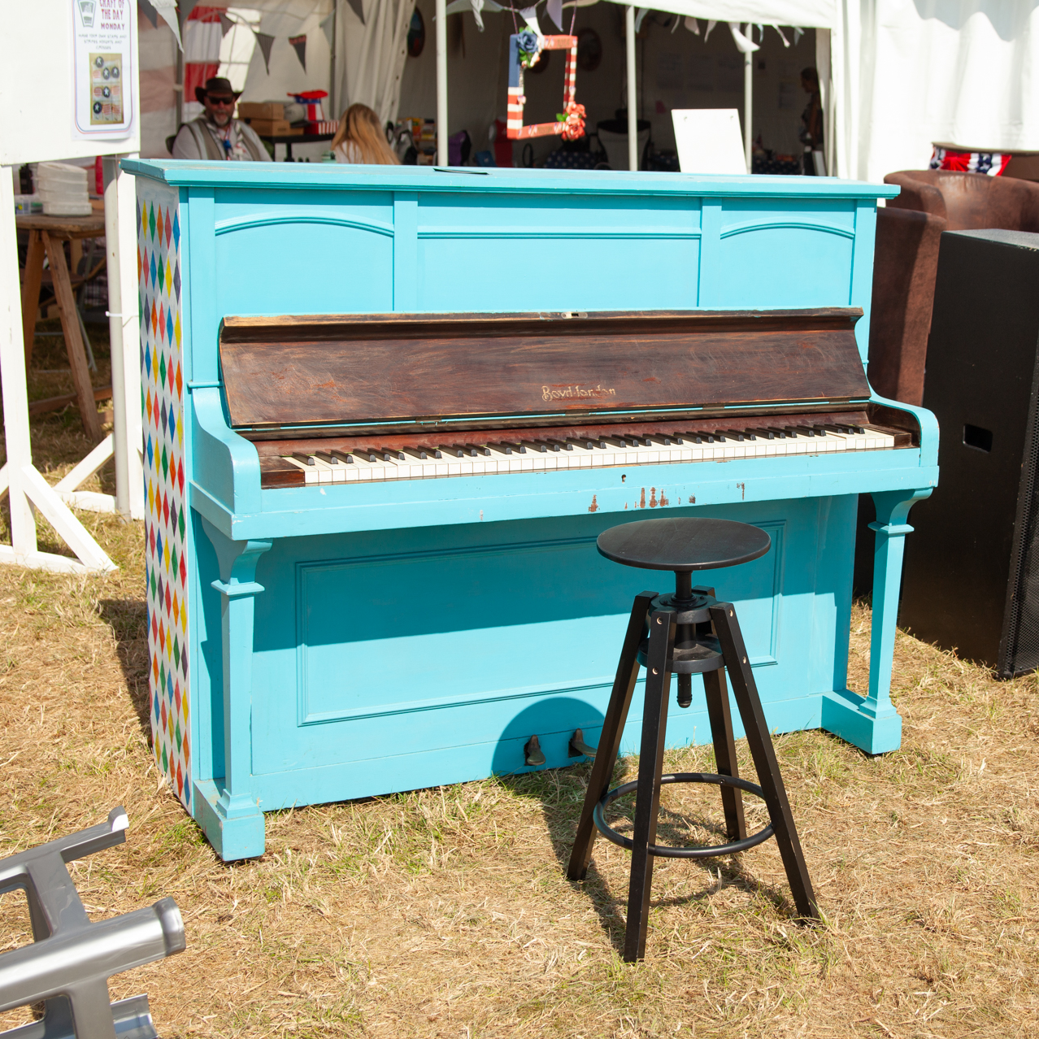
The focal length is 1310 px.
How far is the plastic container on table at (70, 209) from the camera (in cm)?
611.7
